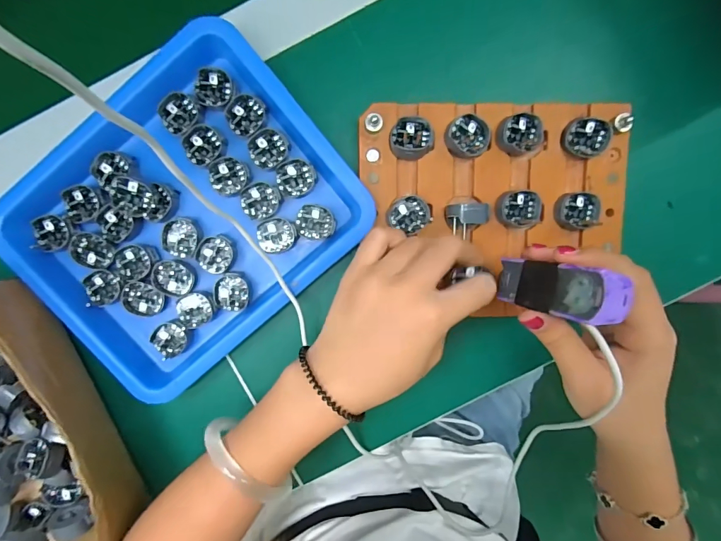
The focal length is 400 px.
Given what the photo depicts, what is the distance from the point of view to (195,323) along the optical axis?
0.30 m

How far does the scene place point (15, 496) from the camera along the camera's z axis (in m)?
0.29

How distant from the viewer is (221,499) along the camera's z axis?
9.72 inches

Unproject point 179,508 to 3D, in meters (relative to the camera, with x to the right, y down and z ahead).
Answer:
(-0.115, 0.152, 0.247)

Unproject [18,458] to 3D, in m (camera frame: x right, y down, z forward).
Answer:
(-0.240, 0.132, 0.273)

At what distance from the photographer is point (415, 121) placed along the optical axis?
28.2 cm

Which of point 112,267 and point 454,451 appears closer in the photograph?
point 112,267

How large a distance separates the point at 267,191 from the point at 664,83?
0.31m

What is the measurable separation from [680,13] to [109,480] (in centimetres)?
51.9

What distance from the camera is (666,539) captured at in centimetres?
25.5

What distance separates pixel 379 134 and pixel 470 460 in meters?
0.29

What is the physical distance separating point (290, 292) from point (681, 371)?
4.188 feet

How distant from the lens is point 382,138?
0.28m

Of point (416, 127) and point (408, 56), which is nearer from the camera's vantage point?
point (416, 127)

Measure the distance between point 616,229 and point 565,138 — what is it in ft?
0.25

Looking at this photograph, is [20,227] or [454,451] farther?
[454,451]

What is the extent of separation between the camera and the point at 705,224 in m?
0.31

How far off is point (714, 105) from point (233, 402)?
43.2cm

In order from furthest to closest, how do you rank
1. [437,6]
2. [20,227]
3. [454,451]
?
[454,451]
[437,6]
[20,227]

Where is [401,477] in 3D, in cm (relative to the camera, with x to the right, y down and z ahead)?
(3.4, 17.3, 32.7)

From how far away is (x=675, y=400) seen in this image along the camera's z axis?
1119mm

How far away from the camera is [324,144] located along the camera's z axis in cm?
27.6

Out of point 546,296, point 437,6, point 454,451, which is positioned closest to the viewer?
point 546,296
